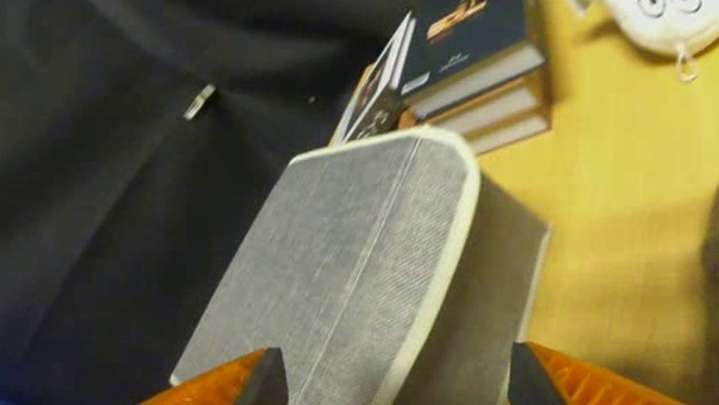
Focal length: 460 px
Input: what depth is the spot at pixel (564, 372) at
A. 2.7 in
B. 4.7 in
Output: B.
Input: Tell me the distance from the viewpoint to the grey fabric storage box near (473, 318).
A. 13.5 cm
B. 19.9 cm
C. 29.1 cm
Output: C.
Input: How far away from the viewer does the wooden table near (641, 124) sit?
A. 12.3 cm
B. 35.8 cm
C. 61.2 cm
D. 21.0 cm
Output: B.
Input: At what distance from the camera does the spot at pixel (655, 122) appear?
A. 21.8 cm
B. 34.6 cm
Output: B.
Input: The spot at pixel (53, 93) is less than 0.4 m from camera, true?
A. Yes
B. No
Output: B.
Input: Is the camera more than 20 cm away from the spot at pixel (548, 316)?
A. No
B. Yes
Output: B.
